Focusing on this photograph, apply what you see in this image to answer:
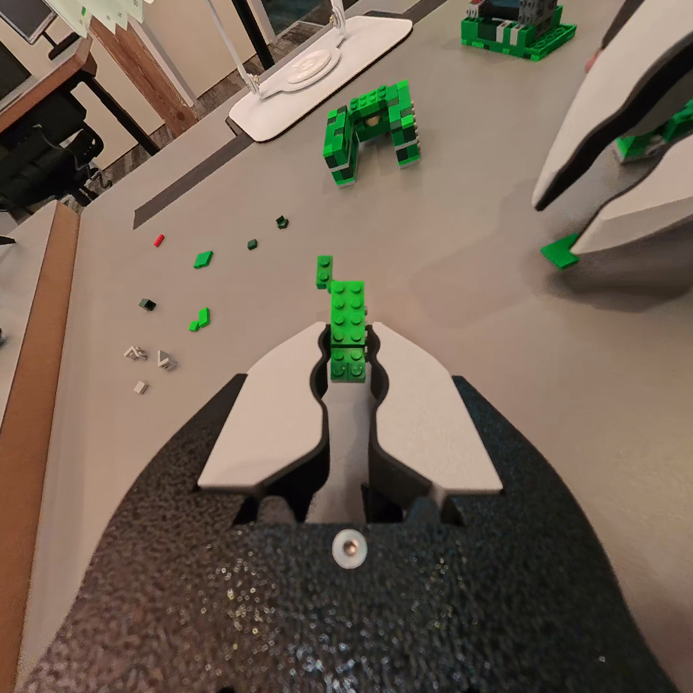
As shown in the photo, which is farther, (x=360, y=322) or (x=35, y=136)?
(x=35, y=136)

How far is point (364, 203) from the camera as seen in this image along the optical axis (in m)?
0.230

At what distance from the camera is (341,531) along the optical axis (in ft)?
0.170

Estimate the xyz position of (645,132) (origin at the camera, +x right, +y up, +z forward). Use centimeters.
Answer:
(14.1, 10.1, 13.7)

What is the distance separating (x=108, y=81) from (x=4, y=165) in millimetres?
2202

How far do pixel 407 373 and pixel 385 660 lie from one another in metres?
0.068

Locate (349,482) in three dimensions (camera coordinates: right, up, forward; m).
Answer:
(0.001, -0.066, 0.142)

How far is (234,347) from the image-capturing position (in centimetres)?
21.1

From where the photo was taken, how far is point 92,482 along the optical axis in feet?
0.656

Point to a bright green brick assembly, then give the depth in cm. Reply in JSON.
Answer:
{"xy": [347, 304], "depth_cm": 13.9}

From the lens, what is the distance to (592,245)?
0.124 m

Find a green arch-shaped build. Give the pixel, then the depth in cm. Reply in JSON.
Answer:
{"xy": [371, 131], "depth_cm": 25.2}

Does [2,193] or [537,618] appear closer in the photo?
[537,618]

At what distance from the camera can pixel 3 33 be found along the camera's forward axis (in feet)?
7.104

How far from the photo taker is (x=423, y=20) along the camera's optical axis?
334 millimetres

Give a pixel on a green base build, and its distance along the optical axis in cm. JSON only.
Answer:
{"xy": [517, 30], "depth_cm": 23.0}

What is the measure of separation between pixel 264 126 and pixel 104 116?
3.685 meters

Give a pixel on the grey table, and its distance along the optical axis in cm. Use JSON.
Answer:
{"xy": [431, 300], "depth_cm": 17.1}

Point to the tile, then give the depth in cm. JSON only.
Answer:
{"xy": [558, 257], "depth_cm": 13.7}

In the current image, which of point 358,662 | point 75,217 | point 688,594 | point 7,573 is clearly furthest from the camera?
point 75,217

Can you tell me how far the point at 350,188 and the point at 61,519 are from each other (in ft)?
1.047

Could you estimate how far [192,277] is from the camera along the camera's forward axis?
0.269 m
